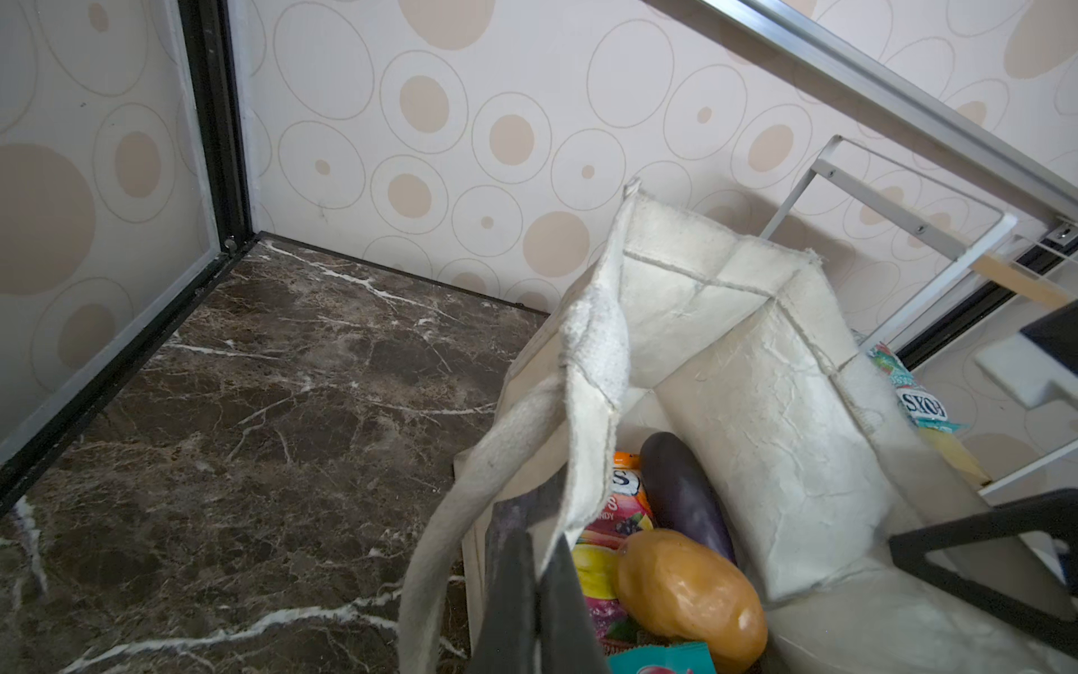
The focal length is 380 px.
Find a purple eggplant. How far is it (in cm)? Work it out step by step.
Position in the image: (683, 499)
Opposite edges: (653, 513), (714, 491)
Size in the image = sqrt((714 - 653)^2 + (513 - 491)^2) = 65 px
True size ≈ 4.9 cm
Distance from the camera = focal length * true size / size in the image = 380 * 4.9 / 65 = 28.6 cm
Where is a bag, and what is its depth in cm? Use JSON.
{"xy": [698, 338], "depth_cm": 28.5}
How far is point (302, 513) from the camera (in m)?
0.30
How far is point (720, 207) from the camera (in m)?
0.57
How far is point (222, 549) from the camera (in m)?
0.27
